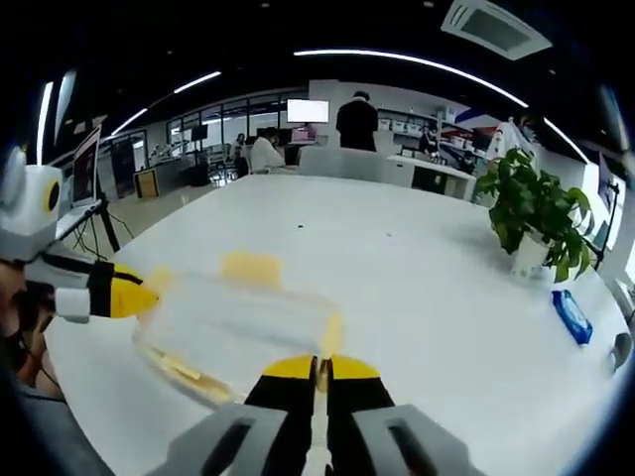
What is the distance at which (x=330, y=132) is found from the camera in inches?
148.36

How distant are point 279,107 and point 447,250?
515.3 cm

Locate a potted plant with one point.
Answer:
[536,220]

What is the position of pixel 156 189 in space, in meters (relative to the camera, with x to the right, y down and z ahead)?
(-3.446, -1.360, 3.268)

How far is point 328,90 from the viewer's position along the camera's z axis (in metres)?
3.610

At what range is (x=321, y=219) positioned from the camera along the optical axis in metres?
0.520

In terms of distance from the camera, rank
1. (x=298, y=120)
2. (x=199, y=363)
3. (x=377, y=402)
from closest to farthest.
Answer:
(x=377, y=402) < (x=199, y=363) < (x=298, y=120)

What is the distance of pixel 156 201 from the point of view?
10.004 ft

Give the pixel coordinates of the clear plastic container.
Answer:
(233, 319)

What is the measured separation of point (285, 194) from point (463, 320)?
629mm

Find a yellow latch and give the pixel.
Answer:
(333, 332)

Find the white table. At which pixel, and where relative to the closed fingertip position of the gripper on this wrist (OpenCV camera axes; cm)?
[417, 258], offset (18.3, -4.7, 25.8)

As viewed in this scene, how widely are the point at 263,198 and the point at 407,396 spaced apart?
2.128ft

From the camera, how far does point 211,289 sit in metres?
0.289

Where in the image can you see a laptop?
[84, 164]

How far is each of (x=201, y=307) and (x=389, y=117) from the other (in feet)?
15.922

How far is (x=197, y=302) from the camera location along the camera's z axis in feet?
0.850

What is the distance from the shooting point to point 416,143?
3741 mm

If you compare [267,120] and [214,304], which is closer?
[214,304]

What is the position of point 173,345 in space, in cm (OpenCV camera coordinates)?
(-17.7, 11.1, 19.0)

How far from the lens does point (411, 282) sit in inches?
12.93

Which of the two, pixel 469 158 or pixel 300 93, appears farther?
pixel 300 93
